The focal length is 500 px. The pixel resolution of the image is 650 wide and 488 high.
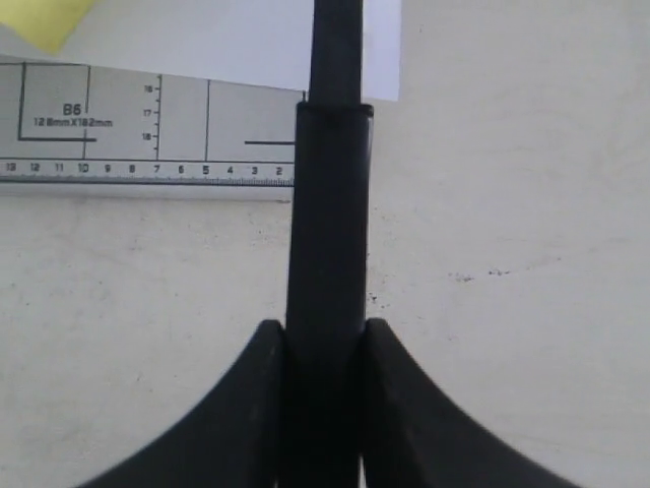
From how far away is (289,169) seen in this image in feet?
0.68

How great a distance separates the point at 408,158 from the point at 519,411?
0.13 metres

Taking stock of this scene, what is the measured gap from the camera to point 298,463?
6.4cm

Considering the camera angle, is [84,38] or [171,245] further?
[171,245]

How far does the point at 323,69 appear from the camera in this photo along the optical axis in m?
0.11

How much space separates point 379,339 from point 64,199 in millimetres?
202

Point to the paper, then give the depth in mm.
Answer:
(204, 42), 209 mm

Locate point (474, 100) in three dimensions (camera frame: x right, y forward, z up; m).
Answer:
(0.072, 0.240, 0.058)

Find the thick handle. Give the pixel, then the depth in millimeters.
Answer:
(327, 255), 100 millimeters

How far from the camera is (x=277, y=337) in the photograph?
103 millimetres

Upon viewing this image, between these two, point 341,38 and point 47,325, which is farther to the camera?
point 47,325

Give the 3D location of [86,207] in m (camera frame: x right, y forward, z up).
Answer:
(-0.115, 0.244, 0.007)

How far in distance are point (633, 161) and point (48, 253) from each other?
0.920 feet

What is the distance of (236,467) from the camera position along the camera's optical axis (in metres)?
0.06

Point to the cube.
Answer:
(41, 20)

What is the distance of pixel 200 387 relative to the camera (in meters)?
0.24

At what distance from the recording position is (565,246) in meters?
0.23

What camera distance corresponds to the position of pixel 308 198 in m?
0.10

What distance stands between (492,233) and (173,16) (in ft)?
0.56

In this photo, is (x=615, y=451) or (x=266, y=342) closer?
(x=266, y=342)
